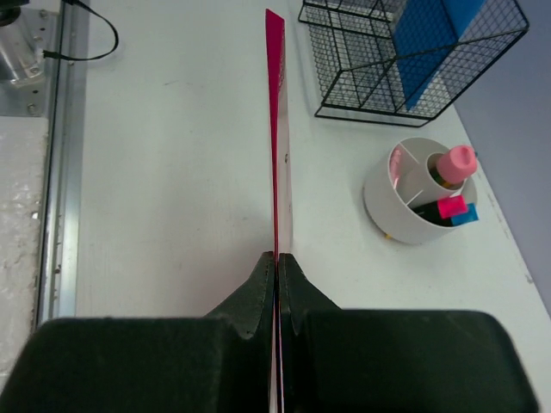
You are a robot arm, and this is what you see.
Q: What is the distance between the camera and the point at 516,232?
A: about 0.600 m
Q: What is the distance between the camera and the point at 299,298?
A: about 0.092 m
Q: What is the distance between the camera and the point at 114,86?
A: about 0.506 m
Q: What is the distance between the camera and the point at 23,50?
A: about 0.437 m
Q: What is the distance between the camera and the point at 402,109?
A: about 0.650 m
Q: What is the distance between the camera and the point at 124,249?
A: about 0.415 m
